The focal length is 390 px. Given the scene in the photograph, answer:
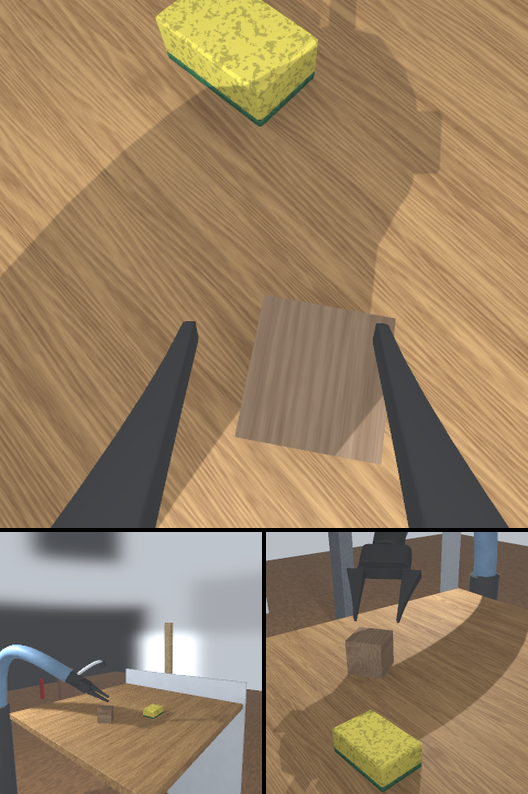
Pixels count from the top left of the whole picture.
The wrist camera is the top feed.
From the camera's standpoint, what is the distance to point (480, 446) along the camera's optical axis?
0.216m

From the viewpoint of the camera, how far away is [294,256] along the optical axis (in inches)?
10.05

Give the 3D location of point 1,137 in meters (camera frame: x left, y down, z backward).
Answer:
(0.183, -0.088, -0.291)

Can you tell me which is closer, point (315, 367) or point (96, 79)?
point (315, 367)

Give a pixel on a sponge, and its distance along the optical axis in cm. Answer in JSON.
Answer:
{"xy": [240, 52], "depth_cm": 26.2}

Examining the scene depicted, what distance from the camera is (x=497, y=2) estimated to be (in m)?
0.314

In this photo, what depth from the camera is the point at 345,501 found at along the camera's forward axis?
0.695ft

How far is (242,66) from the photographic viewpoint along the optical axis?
259 mm

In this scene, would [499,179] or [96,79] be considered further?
[96,79]

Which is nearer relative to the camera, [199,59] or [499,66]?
[199,59]

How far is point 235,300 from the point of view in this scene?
248 mm

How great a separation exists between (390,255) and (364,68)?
152mm

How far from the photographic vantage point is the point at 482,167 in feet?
0.882

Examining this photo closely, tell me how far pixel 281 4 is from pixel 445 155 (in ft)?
0.598

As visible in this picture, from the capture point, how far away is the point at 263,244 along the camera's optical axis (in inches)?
10.20

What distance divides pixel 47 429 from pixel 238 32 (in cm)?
27.2

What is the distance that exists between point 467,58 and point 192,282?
0.272 metres

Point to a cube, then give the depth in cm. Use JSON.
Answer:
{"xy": [315, 381], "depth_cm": 17.2}

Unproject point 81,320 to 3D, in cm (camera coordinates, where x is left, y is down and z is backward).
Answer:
(11.0, 3.4, -24.9)
